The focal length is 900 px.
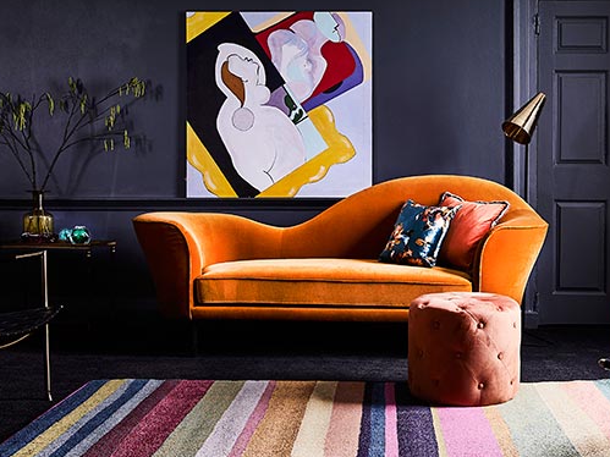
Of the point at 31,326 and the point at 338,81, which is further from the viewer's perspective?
the point at 338,81

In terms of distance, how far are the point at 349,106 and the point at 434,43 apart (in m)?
0.67

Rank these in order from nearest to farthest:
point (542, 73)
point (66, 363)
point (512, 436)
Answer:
point (512, 436) < point (66, 363) < point (542, 73)

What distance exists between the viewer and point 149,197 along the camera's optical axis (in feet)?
18.9

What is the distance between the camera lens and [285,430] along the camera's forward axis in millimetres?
3336

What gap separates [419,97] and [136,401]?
2776 mm

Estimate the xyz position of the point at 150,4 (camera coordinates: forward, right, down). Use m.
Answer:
(5.72, -0.97, -1.42)

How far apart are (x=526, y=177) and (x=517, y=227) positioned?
1225mm

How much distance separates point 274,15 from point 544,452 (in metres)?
3.47

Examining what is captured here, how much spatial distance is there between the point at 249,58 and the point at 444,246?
1791 millimetres

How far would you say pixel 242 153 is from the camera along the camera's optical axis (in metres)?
5.65

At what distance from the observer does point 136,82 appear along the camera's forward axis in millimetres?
5709

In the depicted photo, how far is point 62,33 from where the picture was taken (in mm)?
5783

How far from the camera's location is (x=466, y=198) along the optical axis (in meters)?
5.21

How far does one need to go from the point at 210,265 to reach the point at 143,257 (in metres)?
1.08

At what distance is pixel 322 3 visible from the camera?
563 centimetres

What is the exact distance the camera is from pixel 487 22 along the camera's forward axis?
5573mm

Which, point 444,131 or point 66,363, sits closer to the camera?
point 66,363

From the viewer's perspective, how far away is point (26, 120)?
5.80 meters

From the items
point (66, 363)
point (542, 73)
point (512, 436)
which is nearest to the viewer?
point (512, 436)

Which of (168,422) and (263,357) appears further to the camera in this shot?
(263,357)

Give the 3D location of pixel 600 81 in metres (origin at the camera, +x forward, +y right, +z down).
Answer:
(5.51, 1.85, -0.92)

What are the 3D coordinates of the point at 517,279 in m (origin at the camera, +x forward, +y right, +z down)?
(4.53, 1.08, 0.26)
